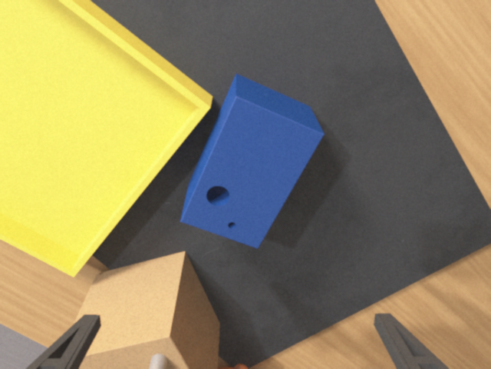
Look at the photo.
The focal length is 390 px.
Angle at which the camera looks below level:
61 deg
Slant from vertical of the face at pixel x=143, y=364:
90 deg
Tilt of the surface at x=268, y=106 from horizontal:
89 deg
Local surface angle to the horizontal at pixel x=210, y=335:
90 deg
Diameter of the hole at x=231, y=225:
4 mm
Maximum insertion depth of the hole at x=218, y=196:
12 mm
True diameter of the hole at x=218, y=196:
12 mm
